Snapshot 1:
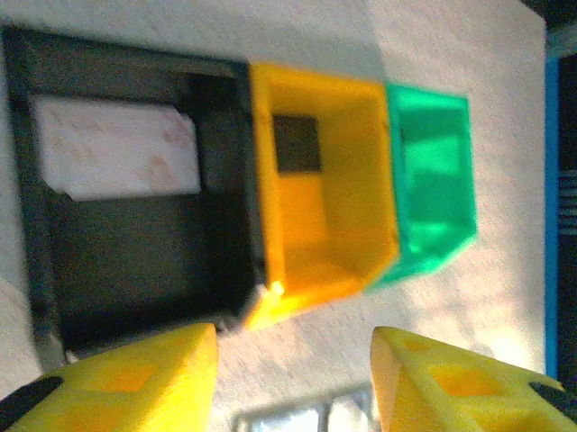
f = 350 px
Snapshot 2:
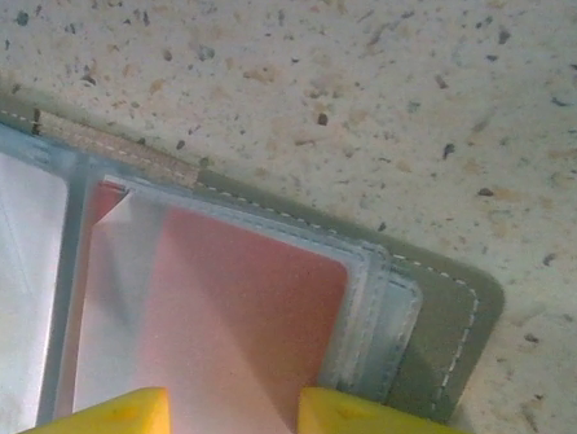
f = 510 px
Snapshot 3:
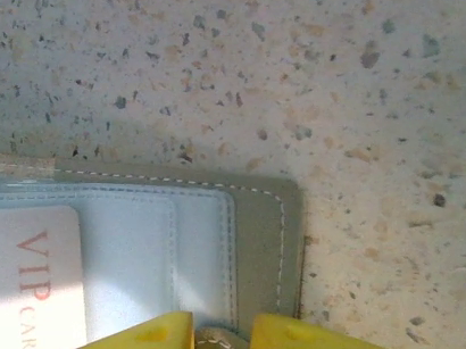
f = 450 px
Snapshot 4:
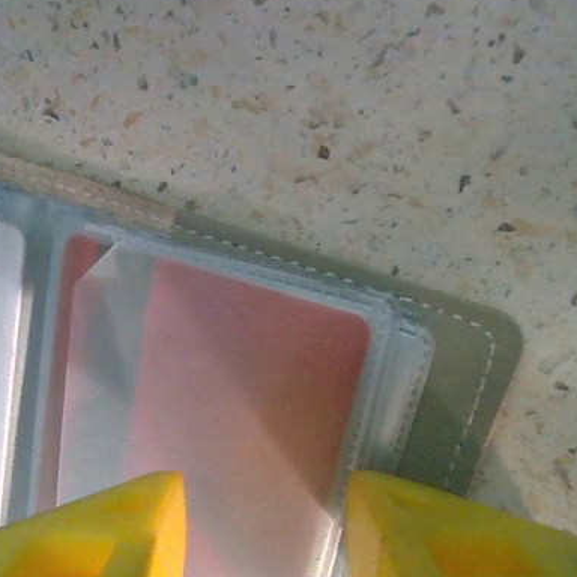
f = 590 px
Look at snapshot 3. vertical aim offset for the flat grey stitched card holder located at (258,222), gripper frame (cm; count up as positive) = 2.2
